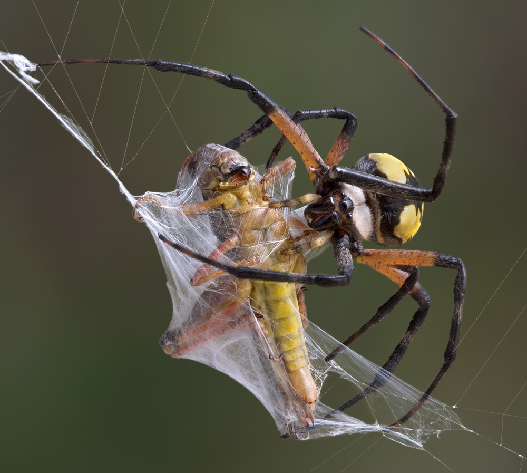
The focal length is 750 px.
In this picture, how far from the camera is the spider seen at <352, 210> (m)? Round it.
0.10 metres.
